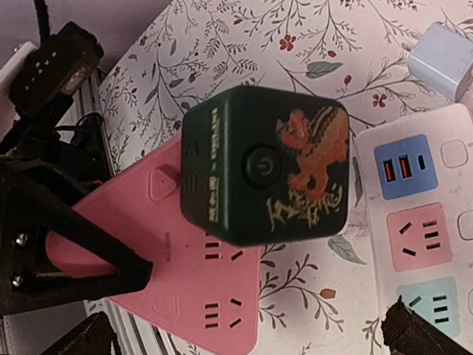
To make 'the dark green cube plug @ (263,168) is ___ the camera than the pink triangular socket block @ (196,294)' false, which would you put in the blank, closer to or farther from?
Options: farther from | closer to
farther from
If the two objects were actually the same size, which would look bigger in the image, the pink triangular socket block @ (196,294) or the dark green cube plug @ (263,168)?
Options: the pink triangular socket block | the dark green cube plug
the dark green cube plug
